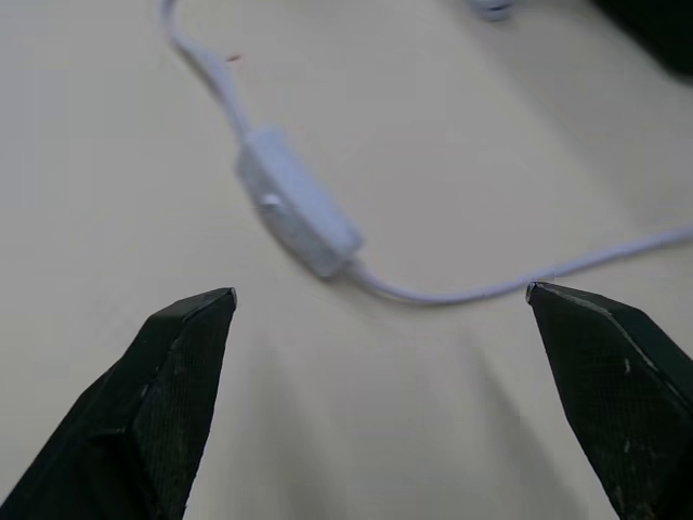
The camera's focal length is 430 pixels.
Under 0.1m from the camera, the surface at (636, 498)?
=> yes
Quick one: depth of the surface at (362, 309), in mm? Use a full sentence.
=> The range from the camera to the surface at (362, 309) is 170mm.
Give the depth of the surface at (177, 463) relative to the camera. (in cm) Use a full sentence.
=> Along the camera's viewing axis, the surface at (177, 463) is 6.9cm out.
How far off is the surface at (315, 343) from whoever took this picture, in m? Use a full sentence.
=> The distance between the lens and the surface at (315, 343) is 0.159m.
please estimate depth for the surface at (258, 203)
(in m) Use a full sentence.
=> The depth of the surface at (258, 203) is 0.183m.
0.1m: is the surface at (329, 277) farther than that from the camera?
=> yes
